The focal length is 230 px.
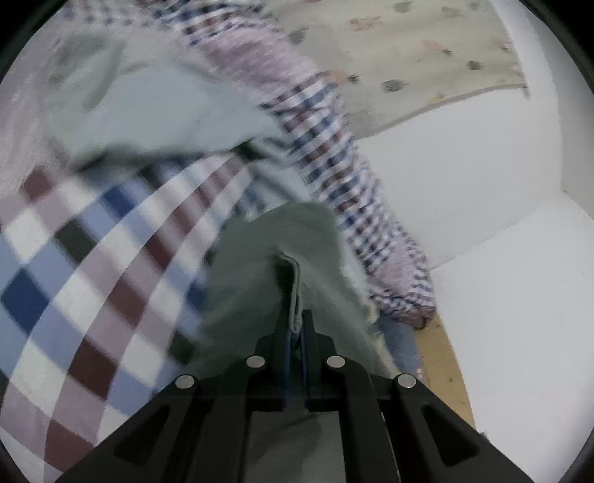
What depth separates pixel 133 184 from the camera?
135 mm

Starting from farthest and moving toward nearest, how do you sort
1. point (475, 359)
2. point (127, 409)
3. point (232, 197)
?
point (475, 359) > point (232, 197) > point (127, 409)

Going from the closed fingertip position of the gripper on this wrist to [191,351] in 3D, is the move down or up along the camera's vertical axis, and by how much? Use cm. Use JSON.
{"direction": "down", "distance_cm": 2.8}

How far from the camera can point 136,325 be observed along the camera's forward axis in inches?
4.09

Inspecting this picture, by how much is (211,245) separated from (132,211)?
0.087 metres

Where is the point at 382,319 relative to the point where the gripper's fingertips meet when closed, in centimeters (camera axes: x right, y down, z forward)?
(43.4, 26.4, 88.6)

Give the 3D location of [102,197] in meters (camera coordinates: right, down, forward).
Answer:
(-0.123, -0.039, 0.107)

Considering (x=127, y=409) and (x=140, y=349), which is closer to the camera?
(x=127, y=409)

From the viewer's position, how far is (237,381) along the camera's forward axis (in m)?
0.065

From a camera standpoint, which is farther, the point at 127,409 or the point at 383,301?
the point at 383,301

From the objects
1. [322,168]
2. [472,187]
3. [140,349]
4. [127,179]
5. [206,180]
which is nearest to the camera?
[140,349]

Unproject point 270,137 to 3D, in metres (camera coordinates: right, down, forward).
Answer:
(-0.040, -0.217, 0.372)

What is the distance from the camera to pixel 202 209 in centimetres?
20.9

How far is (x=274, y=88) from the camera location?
0.405 m

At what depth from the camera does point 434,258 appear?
136.0 centimetres

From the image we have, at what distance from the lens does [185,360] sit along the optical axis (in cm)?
12.6

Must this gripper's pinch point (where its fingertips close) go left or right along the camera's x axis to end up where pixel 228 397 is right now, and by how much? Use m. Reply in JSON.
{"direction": "left", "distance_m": 0.019}

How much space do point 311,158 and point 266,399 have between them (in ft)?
1.822

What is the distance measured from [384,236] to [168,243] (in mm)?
704

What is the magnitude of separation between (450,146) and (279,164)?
1.130 meters

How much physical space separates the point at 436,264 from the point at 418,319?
58.6cm

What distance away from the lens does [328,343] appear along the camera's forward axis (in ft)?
0.305

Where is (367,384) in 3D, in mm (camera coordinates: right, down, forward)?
(24, 41, 63)

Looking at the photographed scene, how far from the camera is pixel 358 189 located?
2.012ft

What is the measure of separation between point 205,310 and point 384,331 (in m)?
0.997

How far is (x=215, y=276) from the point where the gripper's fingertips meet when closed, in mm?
83
